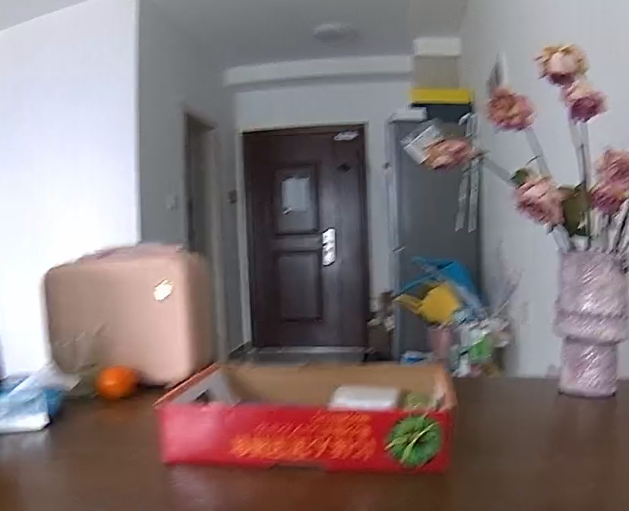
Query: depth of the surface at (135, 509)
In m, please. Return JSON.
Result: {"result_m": 0.475}
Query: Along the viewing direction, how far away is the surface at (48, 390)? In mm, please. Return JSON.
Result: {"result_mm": 766}
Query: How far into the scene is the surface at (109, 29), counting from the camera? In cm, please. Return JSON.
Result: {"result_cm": 317.3}
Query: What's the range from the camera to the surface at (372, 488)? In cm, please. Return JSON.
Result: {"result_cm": 52.0}
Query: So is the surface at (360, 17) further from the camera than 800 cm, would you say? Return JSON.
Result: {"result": false}
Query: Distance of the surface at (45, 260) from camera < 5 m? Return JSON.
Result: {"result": true}
